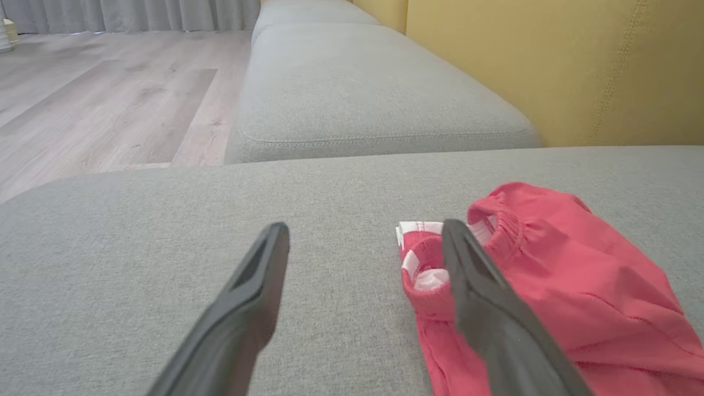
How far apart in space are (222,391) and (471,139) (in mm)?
649

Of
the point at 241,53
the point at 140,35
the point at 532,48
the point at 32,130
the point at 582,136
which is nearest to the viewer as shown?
the point at 582,136

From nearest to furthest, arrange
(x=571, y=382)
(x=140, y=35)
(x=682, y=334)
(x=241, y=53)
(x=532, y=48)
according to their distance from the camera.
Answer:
(x=571, y=382), (x=682, y=334), (x=532, y=48), (x=241, y=53), (x=140, y=35)

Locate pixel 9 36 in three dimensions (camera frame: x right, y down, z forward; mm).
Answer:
(-2433, -1152, 2707)

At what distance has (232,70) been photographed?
2.287 meters

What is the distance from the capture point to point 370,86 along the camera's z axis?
29.49 inches

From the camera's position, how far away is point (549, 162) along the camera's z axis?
463 millimetres

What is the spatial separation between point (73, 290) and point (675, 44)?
0.819 metres

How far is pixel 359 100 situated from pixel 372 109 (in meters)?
0.042

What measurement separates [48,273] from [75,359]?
4.02 inches

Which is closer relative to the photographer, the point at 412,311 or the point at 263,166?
the point at 412,311

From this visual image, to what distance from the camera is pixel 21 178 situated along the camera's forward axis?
117.1cm

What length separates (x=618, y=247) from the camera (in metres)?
0.252

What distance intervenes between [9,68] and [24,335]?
2.836 meters

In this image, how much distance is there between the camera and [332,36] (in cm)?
118.2

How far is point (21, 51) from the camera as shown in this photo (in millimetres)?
2666

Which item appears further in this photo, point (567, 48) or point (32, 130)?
point (32, 130)

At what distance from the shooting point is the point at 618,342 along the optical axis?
0.646 ft

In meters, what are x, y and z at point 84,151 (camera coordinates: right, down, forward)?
(-0.916, -0.158, 1.332)

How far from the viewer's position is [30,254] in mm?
319

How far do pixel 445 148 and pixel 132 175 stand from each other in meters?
0.465

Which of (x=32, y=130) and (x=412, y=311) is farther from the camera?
(x=32, y=130)

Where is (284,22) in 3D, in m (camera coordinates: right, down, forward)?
(-0.276, -0.722, 1.594)
